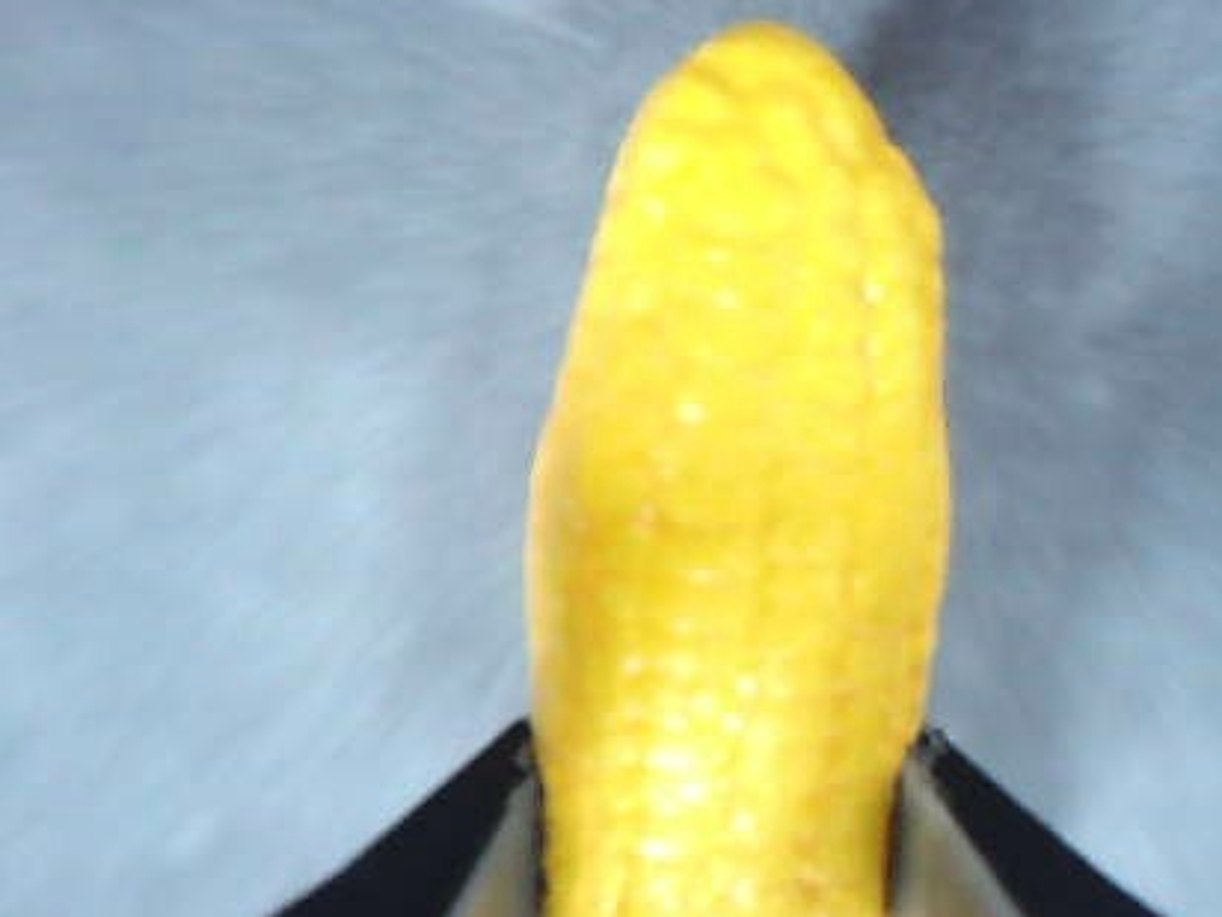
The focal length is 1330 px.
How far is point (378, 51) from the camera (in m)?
0.167
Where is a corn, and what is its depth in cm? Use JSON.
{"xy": [742, 467], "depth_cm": 11.4}
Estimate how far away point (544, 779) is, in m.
0.121
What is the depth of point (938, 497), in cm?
12.4
